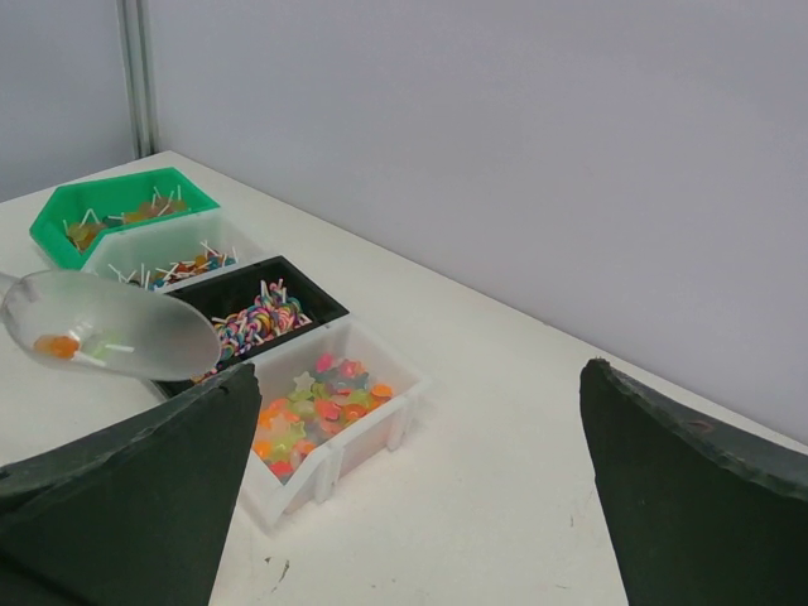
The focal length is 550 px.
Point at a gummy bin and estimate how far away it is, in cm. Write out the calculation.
Pixel: (111, 196)
Edges: (36, 242), (184, 177)
Size in pixels = √((184 − 36)² + (242 − 177)²) = 162 px
Actual size ≈ 18.8 cm
Depth = focal length × actual size ÷ size in pixels = 550 × 18.8 ÷ 162 = 63.8 cm
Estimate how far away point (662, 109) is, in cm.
55.9
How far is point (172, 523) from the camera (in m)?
0.098
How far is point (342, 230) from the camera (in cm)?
84.4
